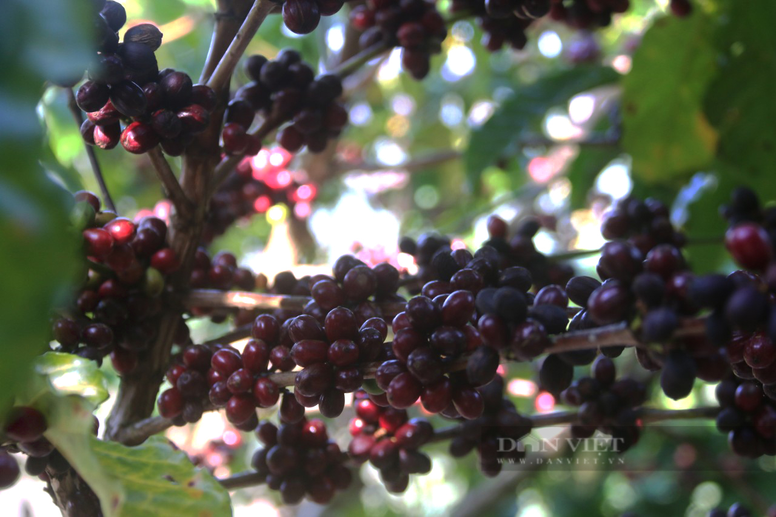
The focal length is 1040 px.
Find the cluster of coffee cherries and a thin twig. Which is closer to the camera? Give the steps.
Cluster of coffee cherries: at (648, 293), depth ~ 32.2 cm
Thin twig: at (263, 301), depth ~ 42.7 cm
Comparison: 32.2 < 42.7
Answer: cluster of coffee cherries
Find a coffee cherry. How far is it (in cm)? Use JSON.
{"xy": [678, 375], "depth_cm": 32.7}
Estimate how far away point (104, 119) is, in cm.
40.0
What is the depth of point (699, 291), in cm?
31.5
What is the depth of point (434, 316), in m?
0.369
